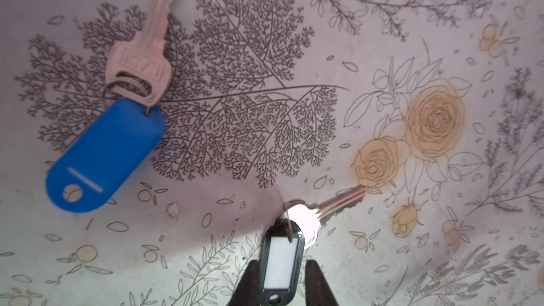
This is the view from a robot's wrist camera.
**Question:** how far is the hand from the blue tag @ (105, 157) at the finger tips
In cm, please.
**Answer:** 8.3 cm

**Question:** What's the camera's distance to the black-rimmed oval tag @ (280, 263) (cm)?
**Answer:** 11.8 cm

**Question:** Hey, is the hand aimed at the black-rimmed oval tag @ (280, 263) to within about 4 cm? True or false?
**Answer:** true

